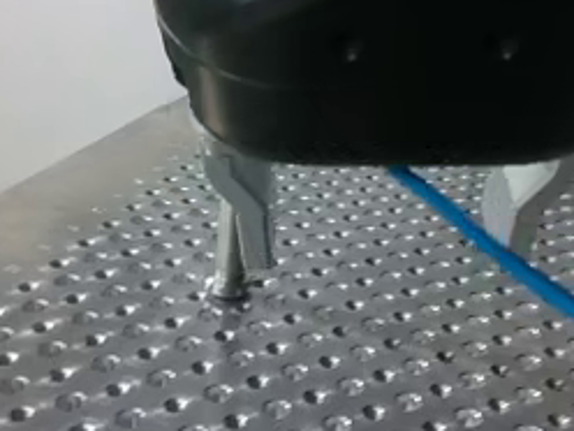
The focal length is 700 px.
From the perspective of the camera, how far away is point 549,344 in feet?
0.890

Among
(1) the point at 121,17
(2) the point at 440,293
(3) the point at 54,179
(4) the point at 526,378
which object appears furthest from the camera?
(1) the point at 121,17

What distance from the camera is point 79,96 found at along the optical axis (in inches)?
53.74

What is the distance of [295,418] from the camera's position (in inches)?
8.79

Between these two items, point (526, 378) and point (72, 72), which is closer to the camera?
point (526, 378)

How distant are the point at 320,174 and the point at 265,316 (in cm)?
15.1

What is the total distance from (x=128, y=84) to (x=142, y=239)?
1058 millimetres

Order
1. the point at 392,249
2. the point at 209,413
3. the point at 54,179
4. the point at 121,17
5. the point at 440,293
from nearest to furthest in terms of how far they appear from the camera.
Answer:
the point at 209,413
the point at 440,293
the point at 392,249
the point at 54,179
the point at 121,17

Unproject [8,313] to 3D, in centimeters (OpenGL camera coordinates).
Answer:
(-10.0, -3.6, -26.2)

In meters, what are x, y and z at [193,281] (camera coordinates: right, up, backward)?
(-0.038, -0.027, -0.292)

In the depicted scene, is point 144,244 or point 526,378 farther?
point 144,244

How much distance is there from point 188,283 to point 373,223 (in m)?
0.109

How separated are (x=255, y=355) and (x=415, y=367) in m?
0.059

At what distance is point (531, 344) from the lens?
0.270 metres

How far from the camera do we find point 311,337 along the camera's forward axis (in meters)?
0.265

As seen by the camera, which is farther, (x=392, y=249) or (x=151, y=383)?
(x=392, y=249)

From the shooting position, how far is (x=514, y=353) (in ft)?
0.867

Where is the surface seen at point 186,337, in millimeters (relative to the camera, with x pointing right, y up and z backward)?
(-36, -44, -257)

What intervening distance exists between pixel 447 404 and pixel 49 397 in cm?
12.8

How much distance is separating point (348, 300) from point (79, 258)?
0.372 ft

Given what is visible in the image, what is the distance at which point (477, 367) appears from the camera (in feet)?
0.835

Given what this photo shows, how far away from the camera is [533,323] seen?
284mm

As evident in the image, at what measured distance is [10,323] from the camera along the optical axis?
25.7cm
